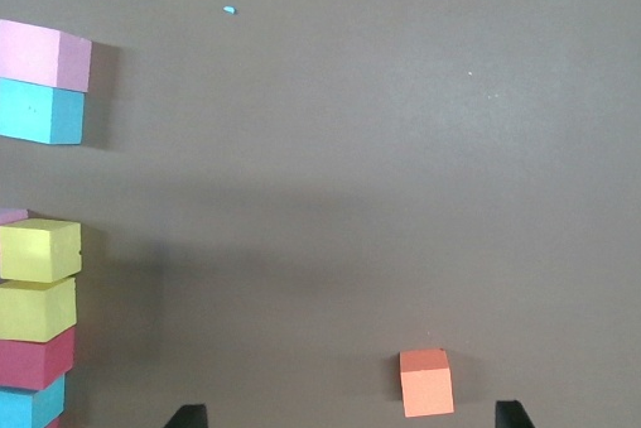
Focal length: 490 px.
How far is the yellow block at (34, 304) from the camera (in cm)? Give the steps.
Real size ≈ 6.9 cm
Opposite edges: (33, 283), (37, 341)
Size in the image = √((37 - 33)² + (341 - 283)²) = 58 px
Distance = focal length × real size / size in the image = 490 × 6.9 / 58 = 58.3 cm
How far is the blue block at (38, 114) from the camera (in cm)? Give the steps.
Real size ≈ 5.9 cm
Opposite edges: (34, 140), (43, 86)
Size in the image = √((43 - 34)² + (140 - 86)²) = 55 px
Distance = focal length × real size / size in the image = 490 × 5.9 / 55 = 52.6 cm
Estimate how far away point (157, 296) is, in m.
0.624
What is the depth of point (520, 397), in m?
0.653
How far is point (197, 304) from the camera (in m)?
0.627
